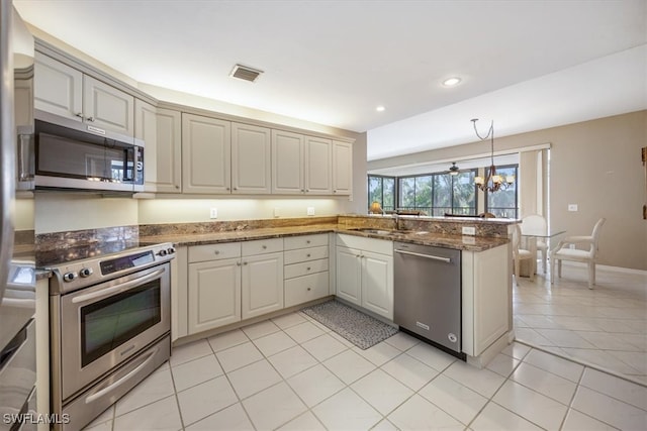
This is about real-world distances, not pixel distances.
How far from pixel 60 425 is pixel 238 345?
1.13 metres

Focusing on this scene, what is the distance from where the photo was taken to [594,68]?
2801 mm

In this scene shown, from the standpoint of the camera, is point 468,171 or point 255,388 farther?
point 468,171

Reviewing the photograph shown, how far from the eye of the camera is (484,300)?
200 cm

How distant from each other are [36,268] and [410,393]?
222 cm

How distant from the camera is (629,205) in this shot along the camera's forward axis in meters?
4.30

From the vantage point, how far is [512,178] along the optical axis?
184 inches

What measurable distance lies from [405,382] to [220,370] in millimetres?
1339

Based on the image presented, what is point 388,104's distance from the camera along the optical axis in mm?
3242

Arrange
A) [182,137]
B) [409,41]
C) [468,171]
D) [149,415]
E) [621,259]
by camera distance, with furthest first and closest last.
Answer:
[468,171]
[621,259]
[182,137]
[409,41]
[149,415]

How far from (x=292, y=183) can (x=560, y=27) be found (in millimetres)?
2677

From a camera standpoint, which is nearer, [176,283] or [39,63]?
[39,63]

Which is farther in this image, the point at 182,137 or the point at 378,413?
the point at 182,137

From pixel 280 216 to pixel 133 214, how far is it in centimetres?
159

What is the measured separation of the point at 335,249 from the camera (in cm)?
318

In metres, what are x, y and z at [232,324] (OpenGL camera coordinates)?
(-0.88, -1.06, -2.54)

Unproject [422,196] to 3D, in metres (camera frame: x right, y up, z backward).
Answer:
(3.25, 0.63, -8.69)

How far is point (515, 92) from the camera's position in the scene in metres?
3.40

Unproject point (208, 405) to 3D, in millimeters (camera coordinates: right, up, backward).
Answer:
(-709, -1175, -1628)

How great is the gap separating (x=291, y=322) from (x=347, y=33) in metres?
2.62

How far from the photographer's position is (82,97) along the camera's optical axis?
71.4 inches

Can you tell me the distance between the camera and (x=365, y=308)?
2.82 m

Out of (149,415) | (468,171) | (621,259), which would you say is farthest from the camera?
(468,171)
